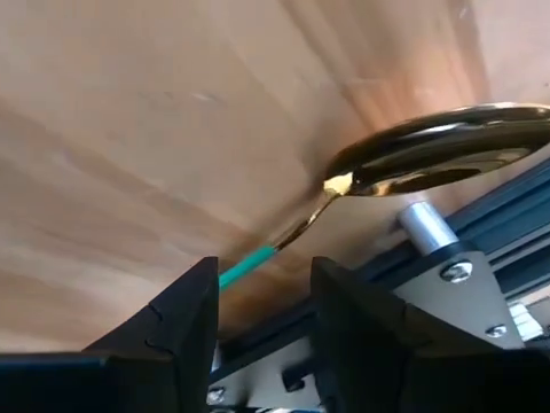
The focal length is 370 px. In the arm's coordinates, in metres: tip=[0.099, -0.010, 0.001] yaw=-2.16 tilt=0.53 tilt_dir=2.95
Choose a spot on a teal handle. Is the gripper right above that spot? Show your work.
Teal handle: at (245, 266)
Spot straight below the gripper: (257, 237)
Error right in the image ~ -0.004 m
Error up in the image ~ -0.014 m
Image right, in the arm's axes = (cos(yaw), sin(yaw)) = (cos(-2.16), sin(-2.16)) = (-0.556, -0.831)
Image up, in the arm's axes = (-sin(yaw), cos(yaw)) = (0.831, -0.556)
Move = error right * image right + error up * image up = -0.004 * (-0.556, -0.831) + (-0.014) * (0.831, -0.556) = (-0.009, 0.011) m
New position = tip + move = (0.099, -0.010) + (-0.009, 0.011) = (0.090, 0.001) m
Distance to move = sqrt((-0.009)**2 + 0.011**2) = 0.014 m
Lined up (within 0.02 m)? 0.014 < 0.02, so yes
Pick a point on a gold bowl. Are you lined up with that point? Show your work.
Gold bowl: at (446, 142)
Spot straight below the gripper: (257, 237)
Error right in the image ~ 0.037 m
Error up in the image ~ 0.042 m
Image right, in the arm's axes = (cos(yaw), sin(yaw)) = (cos(-2.16), sin(-2.16)) = (-0.556, -0.831)
Image up, in the arm's axes = (-sin(yaw), cos(yaw)) = (0.831, -0.556)
Move = error right * image right + error up * image up = 0.037 * (-0.556, -0.831) + 0.042 * (0.831, -0.556) = (0.014, -0.054) m
New position = tip + move = (0.099, -0.010) + (0.014, -0.054) = (0.113, -0.064) m
Distance to move = sqrt(0.014**2 + (-0.054)**2) = 0.056 m
Lined up (within 0.02 m)? 0.056 >= 0.02, so no
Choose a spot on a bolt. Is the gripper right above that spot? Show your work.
Bolt: at (457, 270)
Spot straight below the gripper: (257, 237)
Error right in the image ~ 0.059 m
Error up in the image ~ -0.006 m
Image right, in the arm's axes = (cos(yaw), sin(yaw)) = (cos(-2.16), sin(-2.16)) = (-0.556, -0.831)
Image up, in the arm's axes = (-sin(yaw), cos(yaw)) = (0.831, -0.556)
Move = error right * image right + error up * image up = 0.059 * (-0.556, -0.831) + (-0.006) * (0.831, -0.556) = (-0.038, -0.046) m
New position = tip + move = (0.099, -0.010) + (-0.038, -0.046) = (0.061, -0.056) m
Distance to move = sqrt((-0.038)**2 + (-0.046)**2) = 0.060 m
Lined up (within 0.02 m)? 0.060 >= 0.02, so no
